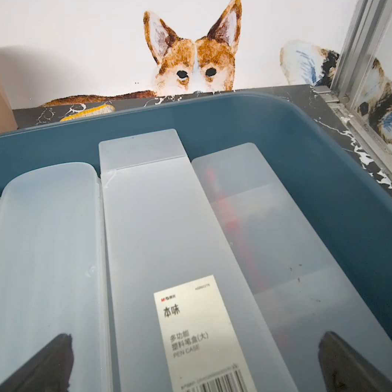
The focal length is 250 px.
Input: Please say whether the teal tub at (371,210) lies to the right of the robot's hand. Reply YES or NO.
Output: YES
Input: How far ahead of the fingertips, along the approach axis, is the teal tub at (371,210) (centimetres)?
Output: Around 6.9cm forward.
